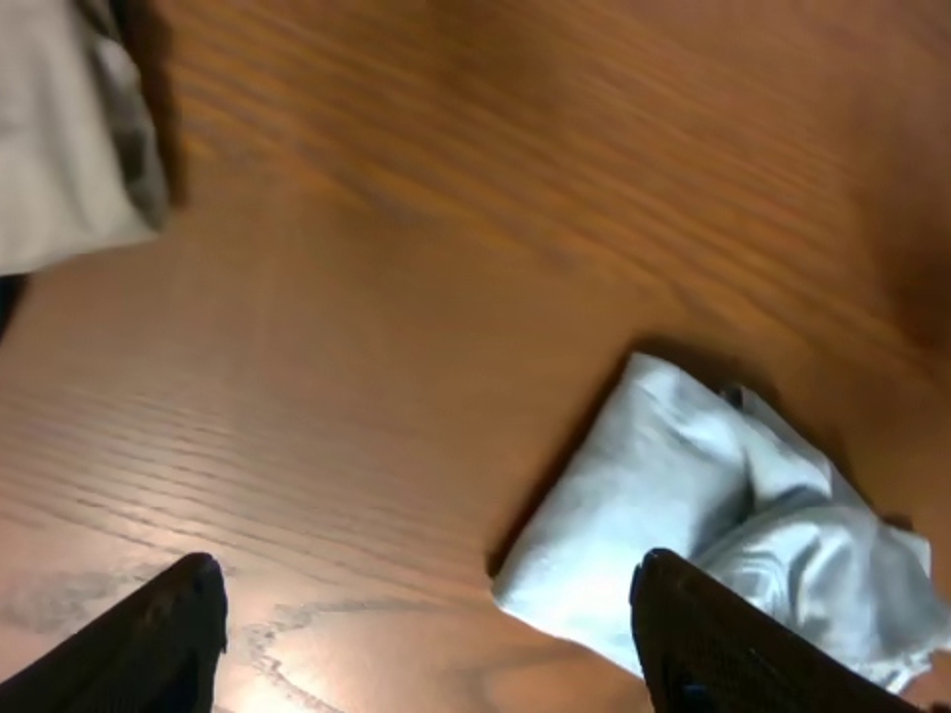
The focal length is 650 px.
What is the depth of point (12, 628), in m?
0.28
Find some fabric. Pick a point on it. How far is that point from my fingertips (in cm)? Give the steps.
Where the fingertips would meet: pixel (424, 585), depth ≈ 9.5 cm
Fabric: pixel (696, 478), depth ≈ 29.9 cm
Forward = object depth − fingertip depth = 29.9 − 9.5 = 20.4 cm
Right of the fingertips ≈ 12.5 cm
Down from the fingertips ≈ 2.3 cm
Straight-line distance = √(forward² + right² + down²) = √(20.4² + 12.5² + 2.3²) = 24.0 cm
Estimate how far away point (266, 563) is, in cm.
30.8
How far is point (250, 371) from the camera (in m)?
0.30
